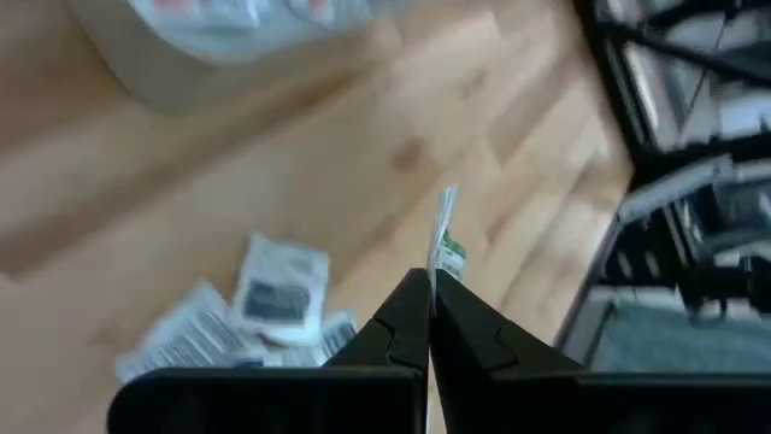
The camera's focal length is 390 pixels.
If I'm looking through this camera, how far away is the white packet at column 277, row 312 (meters)? Round it.
=> 0.22
the white packet at column 277, row 312, width
Give it in meters. Round it.
=> 0.05
